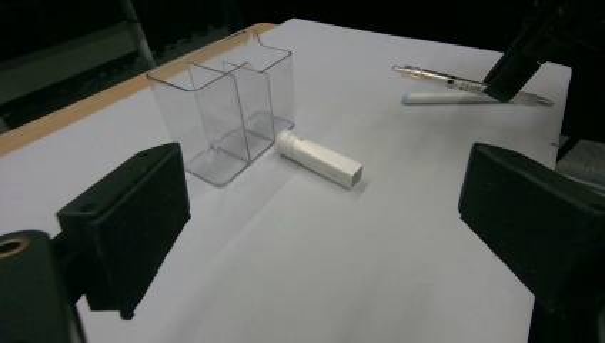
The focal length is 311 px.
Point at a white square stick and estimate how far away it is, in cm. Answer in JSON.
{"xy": [318, 158], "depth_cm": 28.9}
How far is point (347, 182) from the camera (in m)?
0.278
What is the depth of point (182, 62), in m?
0.276
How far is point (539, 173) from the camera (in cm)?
7.1
